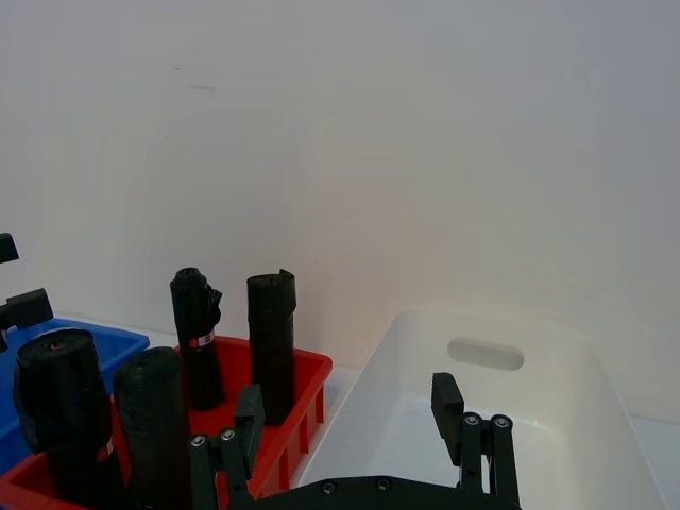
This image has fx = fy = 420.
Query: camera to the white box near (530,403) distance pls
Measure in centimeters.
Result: I'd say 44.1 centimeters.
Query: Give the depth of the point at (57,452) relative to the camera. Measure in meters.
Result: Around 0.289 meters.
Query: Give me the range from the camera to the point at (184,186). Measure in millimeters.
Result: The camera is 553 millimeters from the point at (184,186).
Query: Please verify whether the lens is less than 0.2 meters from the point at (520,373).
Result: no
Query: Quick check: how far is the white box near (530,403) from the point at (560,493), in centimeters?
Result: 9.1 centimeters or so.
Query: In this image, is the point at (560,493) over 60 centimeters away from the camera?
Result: no
